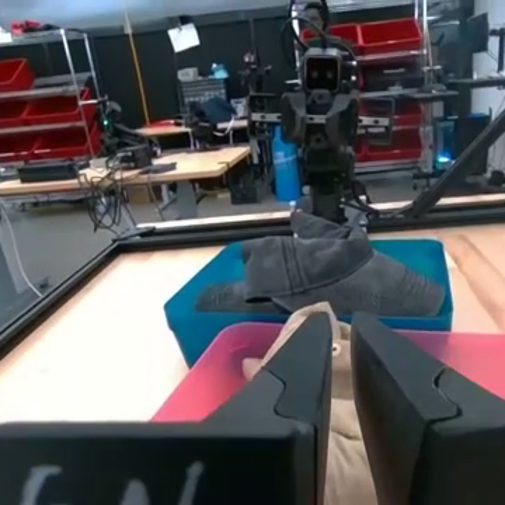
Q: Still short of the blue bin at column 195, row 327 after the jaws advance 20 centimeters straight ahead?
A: yes
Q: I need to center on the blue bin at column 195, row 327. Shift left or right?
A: left
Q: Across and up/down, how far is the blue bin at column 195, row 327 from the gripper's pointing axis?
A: left by 10.7 centimeters and down by 14.5 centimeters
